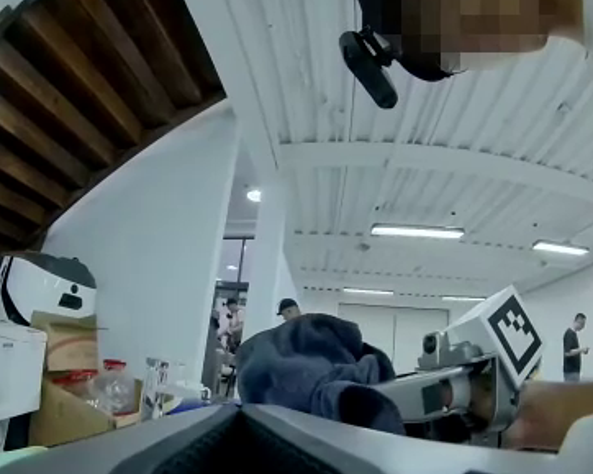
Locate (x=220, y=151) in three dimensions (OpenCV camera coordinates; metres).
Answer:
(-0.504, -0.607, 1.663)

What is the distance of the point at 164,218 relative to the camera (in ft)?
4.728

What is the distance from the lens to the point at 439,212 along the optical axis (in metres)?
3.208

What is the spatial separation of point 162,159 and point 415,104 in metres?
1.977

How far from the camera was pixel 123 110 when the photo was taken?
1373 mm

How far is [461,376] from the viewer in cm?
15.8

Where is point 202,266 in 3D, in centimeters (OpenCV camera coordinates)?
(-51.7, 15.5, 129.4)

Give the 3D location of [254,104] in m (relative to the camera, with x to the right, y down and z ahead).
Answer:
(-0.253, -0.929, 1.661)

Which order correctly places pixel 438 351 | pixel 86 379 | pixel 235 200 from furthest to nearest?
pixel 235 200 > pixel 86 379 > pixel 438 351

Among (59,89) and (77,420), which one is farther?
(59,89)

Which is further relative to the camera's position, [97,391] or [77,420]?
[97,391]

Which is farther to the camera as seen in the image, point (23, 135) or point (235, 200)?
point (235, 200)

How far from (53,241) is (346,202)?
3.171 m

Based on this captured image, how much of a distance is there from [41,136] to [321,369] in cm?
203.6

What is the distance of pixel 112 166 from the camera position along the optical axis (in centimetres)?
152.1

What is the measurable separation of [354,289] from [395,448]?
4.928m

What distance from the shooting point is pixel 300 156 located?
2307 millimetres

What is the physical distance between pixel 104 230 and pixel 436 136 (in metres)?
2.826

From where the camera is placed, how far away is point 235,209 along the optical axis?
3.716 m

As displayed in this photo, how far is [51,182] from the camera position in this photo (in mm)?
1321

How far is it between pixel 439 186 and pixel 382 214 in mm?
830

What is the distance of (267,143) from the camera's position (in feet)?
6.578

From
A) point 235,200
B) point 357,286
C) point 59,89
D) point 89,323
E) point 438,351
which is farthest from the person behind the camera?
point 357,286
